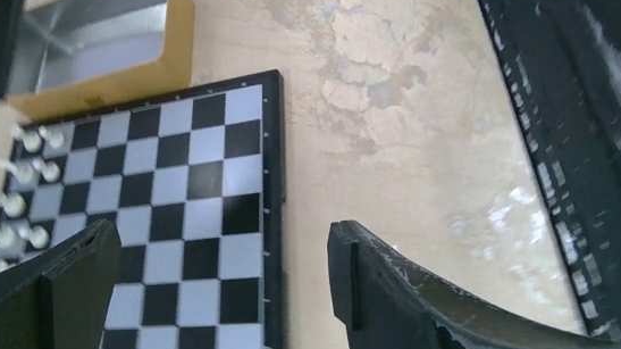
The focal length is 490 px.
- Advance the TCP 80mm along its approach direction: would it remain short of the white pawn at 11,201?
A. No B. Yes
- B
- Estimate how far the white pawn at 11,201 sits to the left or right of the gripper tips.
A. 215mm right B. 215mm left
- B
